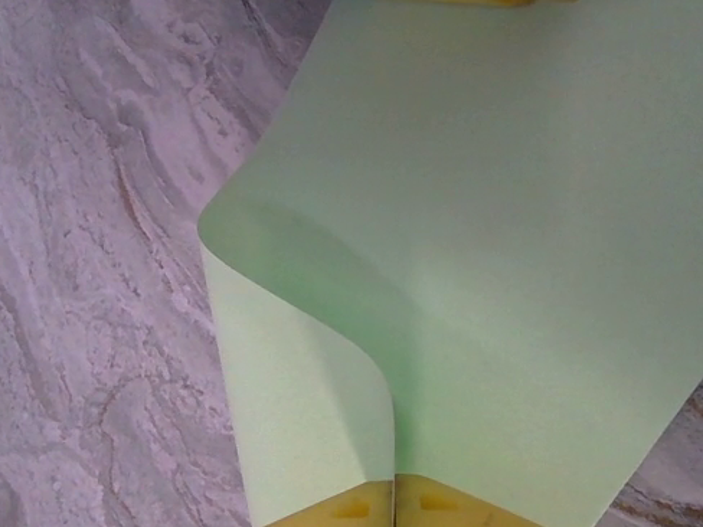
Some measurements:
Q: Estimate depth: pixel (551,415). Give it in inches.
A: 3.7 inches.
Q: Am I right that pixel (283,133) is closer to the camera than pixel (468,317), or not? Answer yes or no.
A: No.
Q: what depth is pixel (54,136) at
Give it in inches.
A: 6.6 inches.
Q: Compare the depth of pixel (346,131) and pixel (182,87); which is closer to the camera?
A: Pixel (346,131).
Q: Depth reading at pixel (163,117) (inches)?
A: 5.8 inches.
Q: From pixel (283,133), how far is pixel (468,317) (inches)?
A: 2.3 inches.
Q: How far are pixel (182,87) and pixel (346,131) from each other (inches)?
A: 2.0 inches.
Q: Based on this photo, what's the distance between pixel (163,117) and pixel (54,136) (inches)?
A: 1.7 inches.
